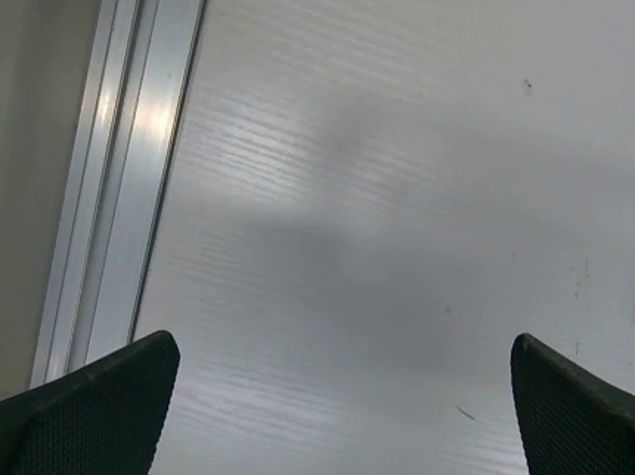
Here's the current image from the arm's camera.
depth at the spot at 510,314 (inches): 11
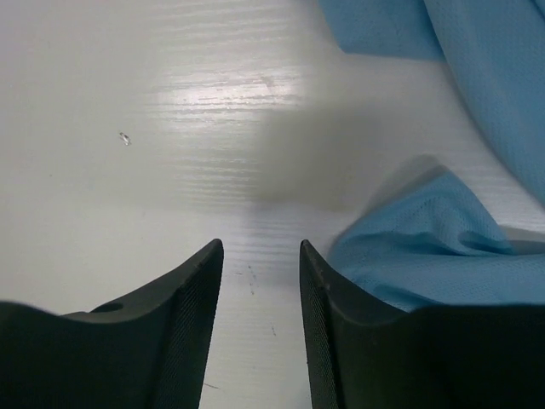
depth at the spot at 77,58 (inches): 6
